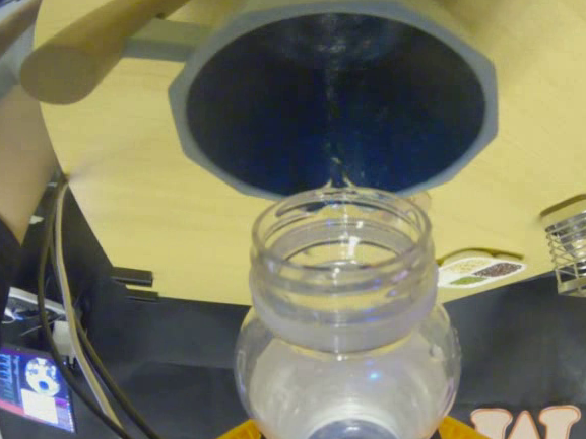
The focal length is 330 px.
**Question:** Out of the spot at (496, 429) and the spot at (435, 191), which is closer in? Tell me briefly.
**Answer:** Going with the spot at (435, 191).

**Question:** How far off is the spot at (479, 126) from whoever took this picture? Tell me briefly.
**Answer:** Approximately 0.083m.

**Question:** How far from the camera would you say the spot at (165, 309) is? Tell me briefly.
**Answer:** The spot at (165, 309) sits about 0.798m away.

